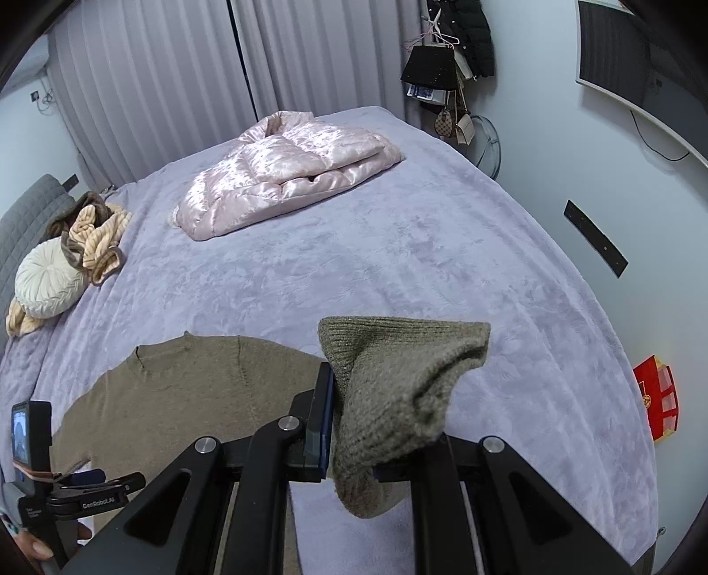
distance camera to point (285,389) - 317 millimetres.
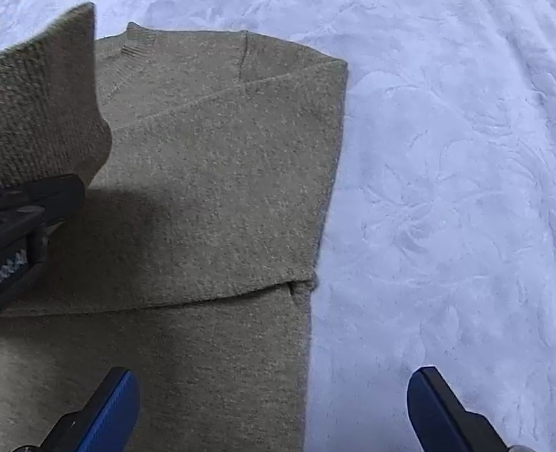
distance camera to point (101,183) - 260 millimetres.
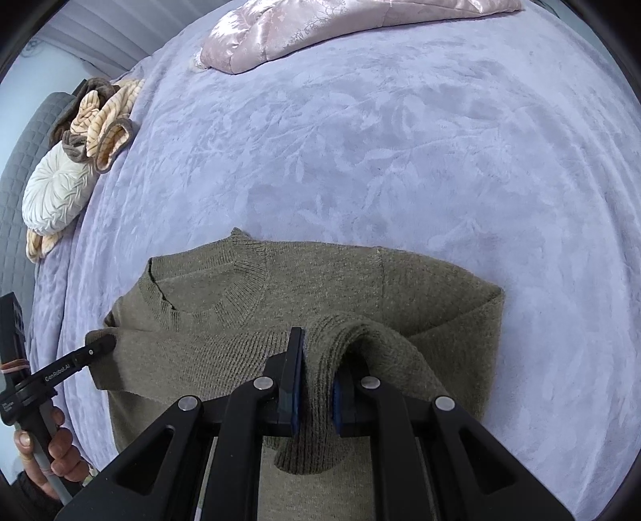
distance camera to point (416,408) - 69 millimetres.
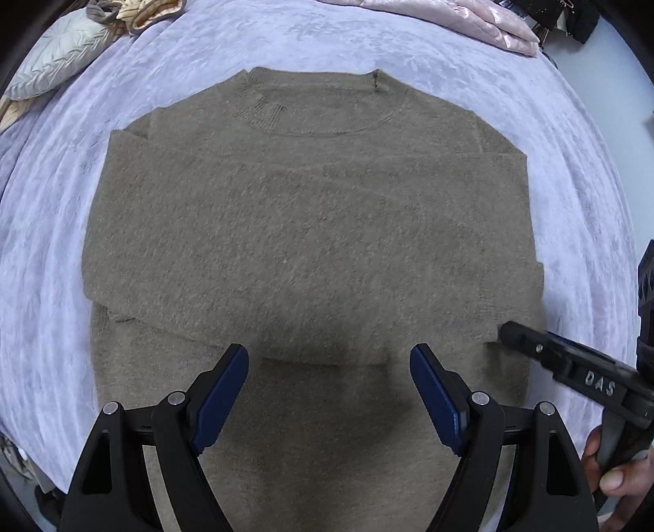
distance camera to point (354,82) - 203 millimetres.
